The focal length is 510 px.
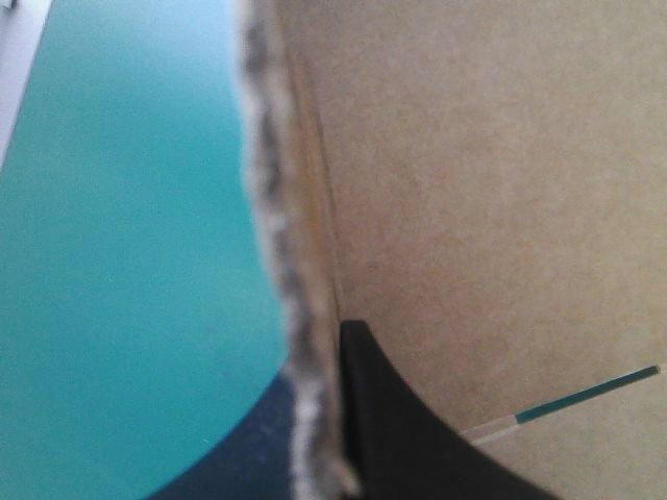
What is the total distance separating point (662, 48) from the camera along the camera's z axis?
0.204 m

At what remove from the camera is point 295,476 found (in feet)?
0.209

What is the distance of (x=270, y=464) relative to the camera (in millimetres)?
66

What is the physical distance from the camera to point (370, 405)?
3.19 inches

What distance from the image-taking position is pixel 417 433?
73 millimetres

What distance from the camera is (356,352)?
99 millimetres

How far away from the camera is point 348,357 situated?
3.83 inches

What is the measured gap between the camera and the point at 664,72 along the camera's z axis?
20.4cm
